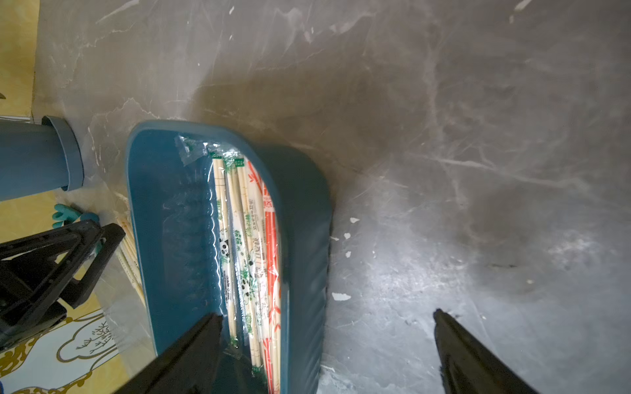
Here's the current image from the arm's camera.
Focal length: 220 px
Question: In the direction the fingers point, how far is the dark teal plastic tray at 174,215 ahead of the jaws (m)?
Answer: 0.11

Question: lateral offset of the dark teal plastic tray from the gripper fingers (m)?
Answer: 0.13 to the left

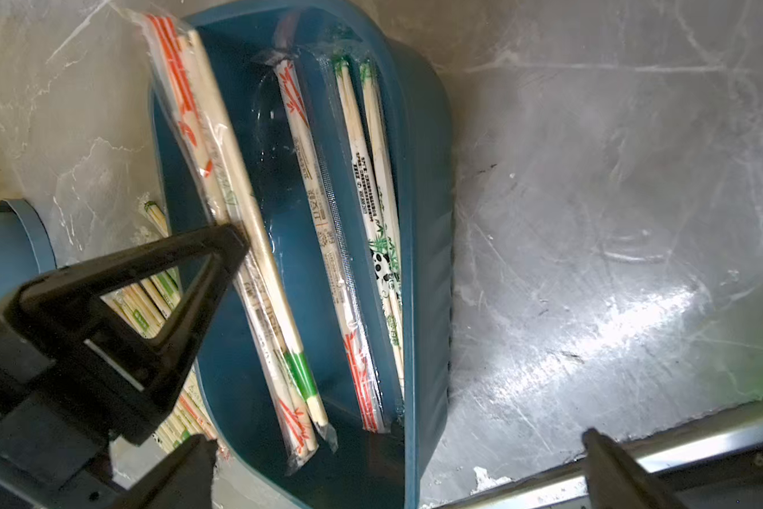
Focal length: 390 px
Question: In the direction the fingers point, how far is the dark teal plastic tray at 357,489 ahead of the jaws (m)?
Answer: 0.08

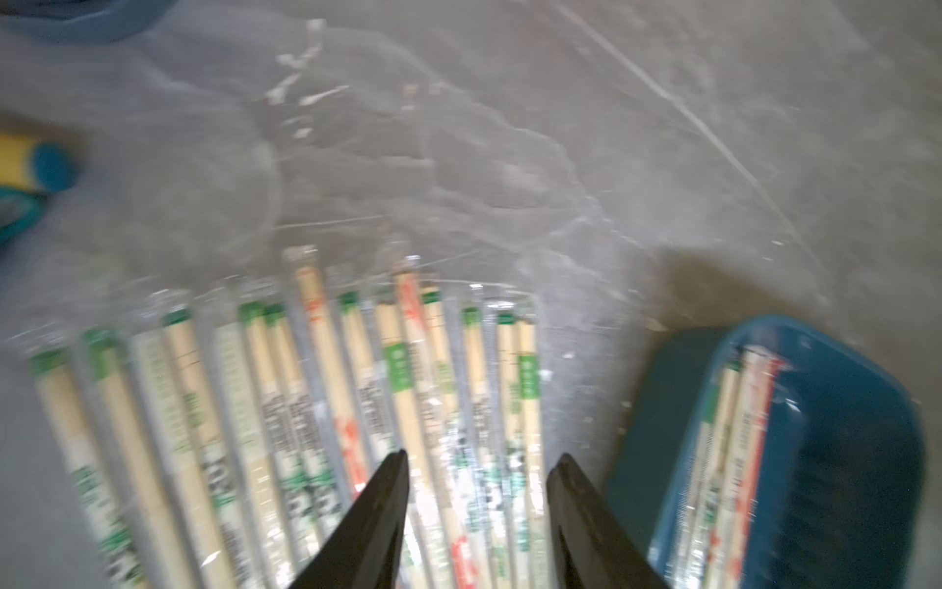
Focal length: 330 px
Question: In the direction the fingers point, how far is the dark teal plastic tray at 845,455 ahead of the jaws (m)?
Answer: 0.10

